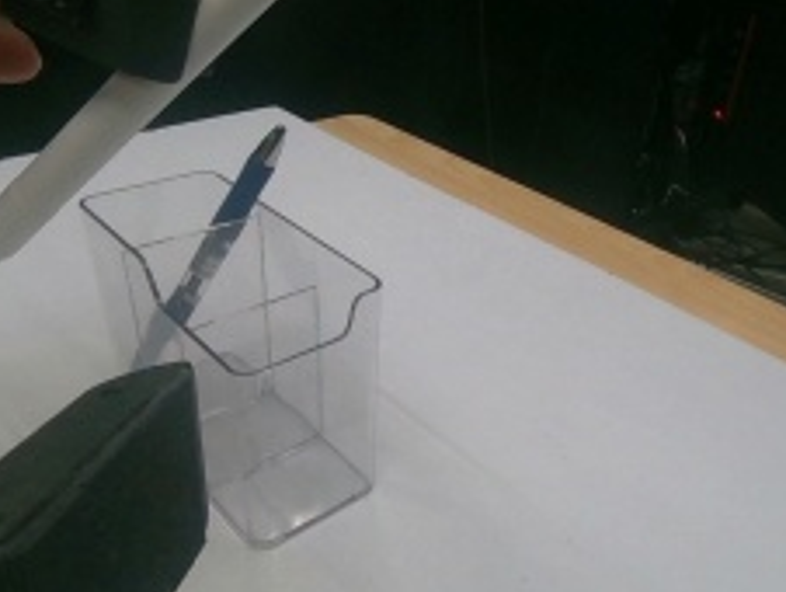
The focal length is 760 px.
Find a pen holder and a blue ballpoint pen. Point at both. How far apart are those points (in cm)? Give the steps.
Pen holder: pixel (276, 339), depth ~ 30.1 cm
Blue ballpoint pen: pixel (227, 217), depth ~ 31.5 cm
Gap across the image ~ 5.6 cm
Depth gap = 31.5 - 30.1 = 1.4 cm
Straight-line distance = sqrt(gap across the image**2 + depth gap**2) = sqrt(5.6**2 + 1.4**2) = 5.8 cm
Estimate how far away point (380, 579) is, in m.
0.287
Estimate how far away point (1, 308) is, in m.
0.420
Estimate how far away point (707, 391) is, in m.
0.402
